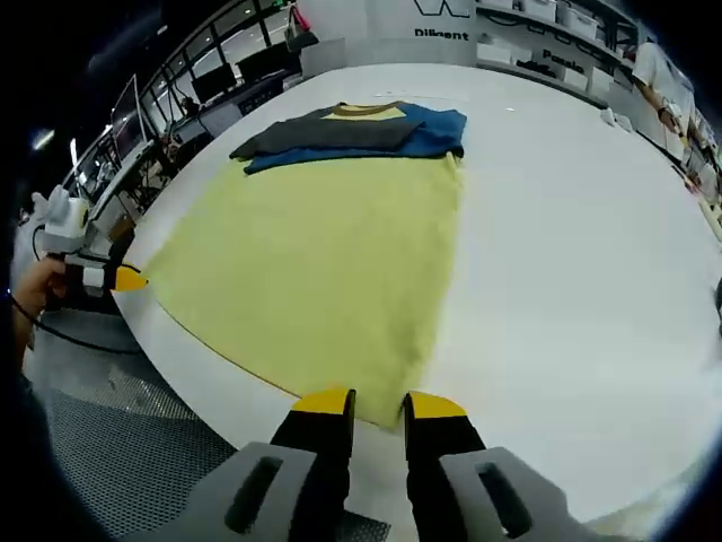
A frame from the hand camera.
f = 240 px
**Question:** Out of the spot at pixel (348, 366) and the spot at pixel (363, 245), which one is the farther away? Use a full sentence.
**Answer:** Of the spot at pixel (348, 366) and the spot at pixel (363, 245), the more distant from the viewpoint is the spot at pixel (363, 245).

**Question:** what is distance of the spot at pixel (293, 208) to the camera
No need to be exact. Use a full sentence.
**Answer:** By my estimate, the spot at pixel (293, 208) is 211 millimeters from the camera.

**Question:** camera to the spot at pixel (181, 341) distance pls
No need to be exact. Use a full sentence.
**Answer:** The spot at pixel (181, 341) lies at roughly 160 millimeters from the camera.

